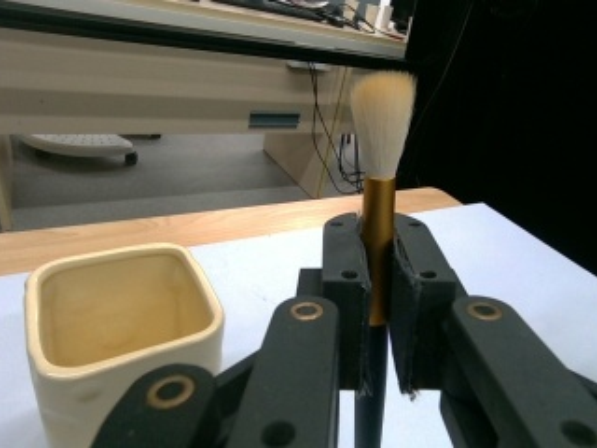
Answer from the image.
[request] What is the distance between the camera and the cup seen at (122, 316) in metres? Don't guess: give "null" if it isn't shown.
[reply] It's 0.26m away.
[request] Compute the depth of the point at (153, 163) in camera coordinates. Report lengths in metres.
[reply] Estimated at 1.87m.
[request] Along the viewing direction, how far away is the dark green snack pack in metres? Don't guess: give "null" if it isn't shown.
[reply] null
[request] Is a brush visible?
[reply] Yep
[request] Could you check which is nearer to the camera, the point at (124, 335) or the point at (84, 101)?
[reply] That's the point at (124, 335).
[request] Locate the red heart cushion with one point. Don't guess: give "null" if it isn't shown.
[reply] null
